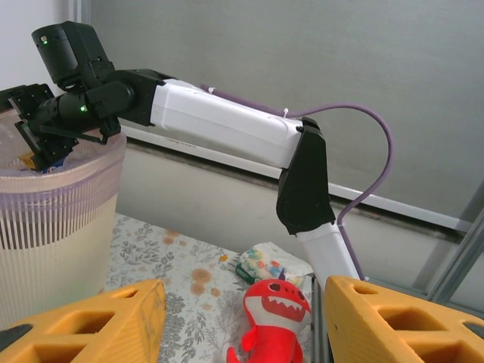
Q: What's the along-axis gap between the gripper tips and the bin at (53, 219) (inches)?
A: around 9.5 inches
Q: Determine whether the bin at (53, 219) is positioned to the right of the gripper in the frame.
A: nope
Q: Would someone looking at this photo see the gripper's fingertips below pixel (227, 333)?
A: nope
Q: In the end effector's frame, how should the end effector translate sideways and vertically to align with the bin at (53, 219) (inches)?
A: left by 9.3 inches and down by 5.1 inches
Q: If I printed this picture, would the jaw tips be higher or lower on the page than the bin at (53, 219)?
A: lower
